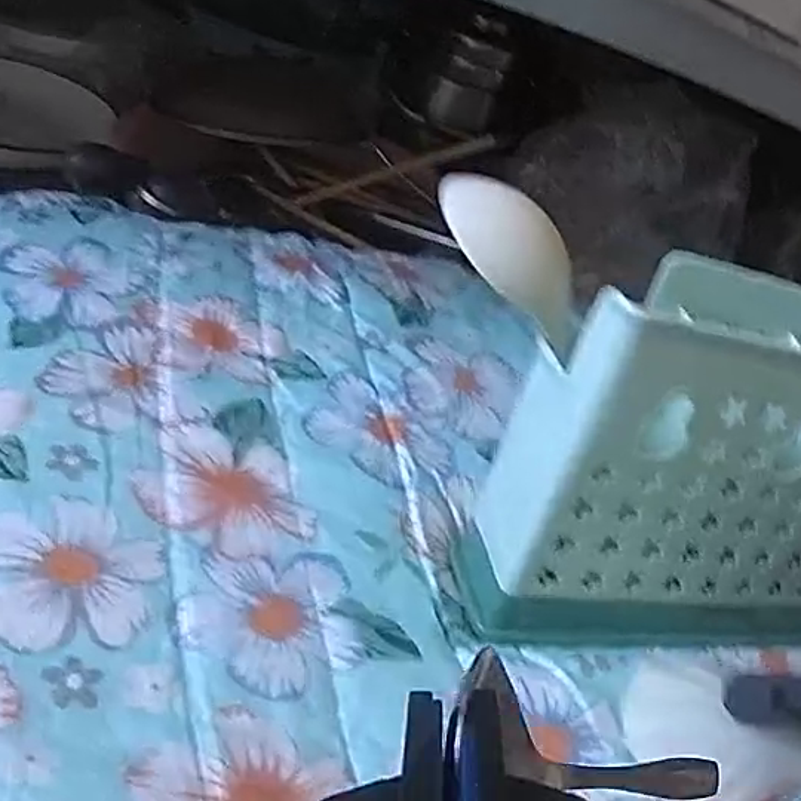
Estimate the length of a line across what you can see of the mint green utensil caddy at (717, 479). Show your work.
Physical size ~ 15.7 cm
Edges: (649, 642), (799, 286)
Size in pixels = sqrt((799 - 649)**2 + (642 - 286)**2) = 386 px
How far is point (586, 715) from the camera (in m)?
0.315
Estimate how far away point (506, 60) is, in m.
0.823
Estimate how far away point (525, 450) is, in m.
0.317
